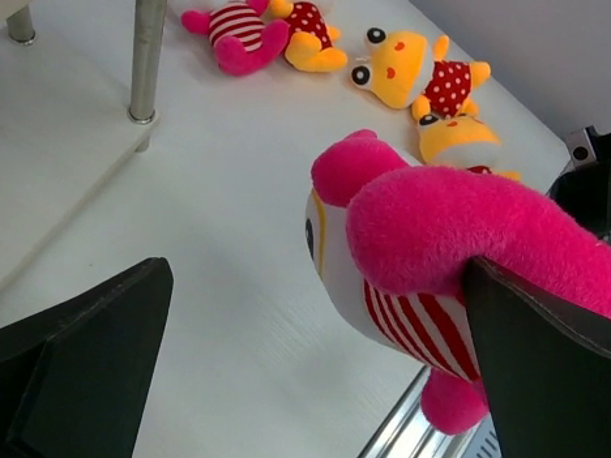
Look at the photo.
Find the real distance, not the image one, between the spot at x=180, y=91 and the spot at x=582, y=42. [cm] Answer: Measured point to point, the spot at x=180, y=91 and the spot at x=582, y=42 are 64.1 cm apart.
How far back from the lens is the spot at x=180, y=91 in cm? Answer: The z-distance from the camera to the spot at x=180, y=91 is 67.1 cm.
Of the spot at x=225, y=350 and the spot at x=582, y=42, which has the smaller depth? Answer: Depth-wise, of the spot at x=225, y=350 and the spot at x=582, y=42, the nearer is the spot at x=225, y=350.
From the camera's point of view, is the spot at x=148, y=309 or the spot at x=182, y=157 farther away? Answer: For the spot at x=182, y=157 versus the spot at x=148, y=309, the deeper object is the spot at x=182, y=157.
